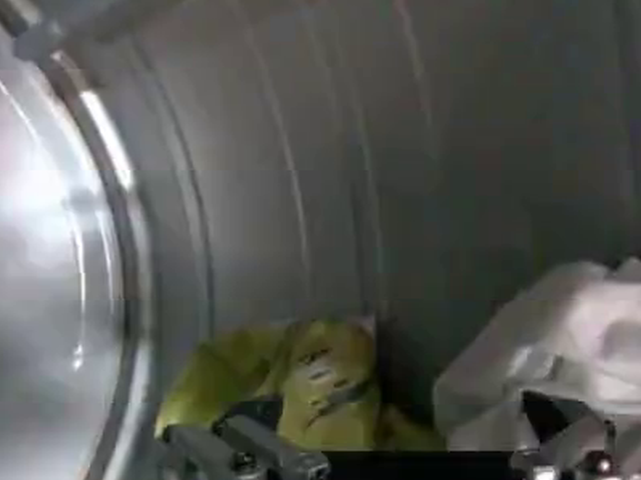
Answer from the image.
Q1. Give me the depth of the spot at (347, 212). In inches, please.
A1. Its depth is about 14.5 inches.

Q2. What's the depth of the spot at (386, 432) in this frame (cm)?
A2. I'd estimate 29.9 centimeters.

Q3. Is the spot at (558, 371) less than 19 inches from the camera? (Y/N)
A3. Y

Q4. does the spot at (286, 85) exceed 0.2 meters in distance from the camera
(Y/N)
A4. Y

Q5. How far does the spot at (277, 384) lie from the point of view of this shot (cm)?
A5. Somewhere near 32.9 centimeters.

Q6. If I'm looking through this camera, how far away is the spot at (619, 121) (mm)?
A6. Maybe 240 millimeters.

